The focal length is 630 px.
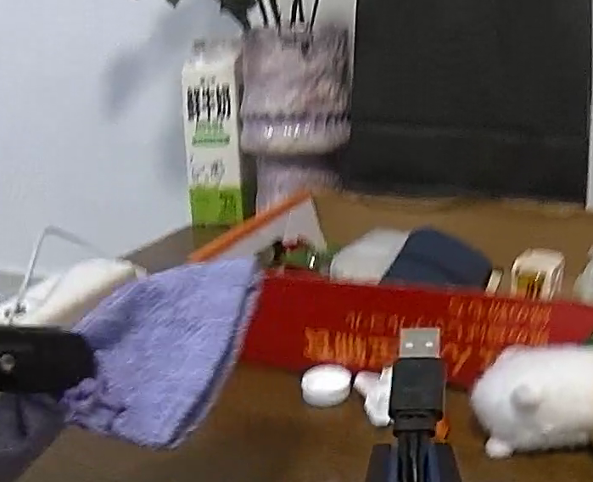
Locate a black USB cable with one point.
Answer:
(419, 378)

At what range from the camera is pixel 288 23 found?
2.206ft

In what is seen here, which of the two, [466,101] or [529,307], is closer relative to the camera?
[529,307]

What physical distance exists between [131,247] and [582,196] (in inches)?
27.78

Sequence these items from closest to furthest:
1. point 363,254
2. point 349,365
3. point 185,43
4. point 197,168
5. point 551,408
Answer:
1. point 551,408
2. point 349,365
3. point 363,254
4. point 197,168
5. point 185,43

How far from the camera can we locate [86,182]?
102.4 centimetres

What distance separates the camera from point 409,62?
0.626 metres

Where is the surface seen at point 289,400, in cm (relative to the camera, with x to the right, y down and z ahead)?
(-0.5, 9.7, 37.7)

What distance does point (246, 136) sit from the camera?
724 mm

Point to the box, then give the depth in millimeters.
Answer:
[495,331], 342 millimeters

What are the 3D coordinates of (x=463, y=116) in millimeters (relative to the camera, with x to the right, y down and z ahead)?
(164, -127, 613)

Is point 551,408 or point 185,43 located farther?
point 185,43

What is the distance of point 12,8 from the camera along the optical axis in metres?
1.013

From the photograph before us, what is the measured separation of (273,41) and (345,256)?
0.286 metres

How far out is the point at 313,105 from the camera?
2.242 feet

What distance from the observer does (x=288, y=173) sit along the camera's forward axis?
719 millimetres

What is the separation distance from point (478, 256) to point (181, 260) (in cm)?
32.6

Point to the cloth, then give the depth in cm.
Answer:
(165, 352), 21.5 cm

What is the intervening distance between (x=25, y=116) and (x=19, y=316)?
710 mm

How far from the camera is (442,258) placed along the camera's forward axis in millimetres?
457
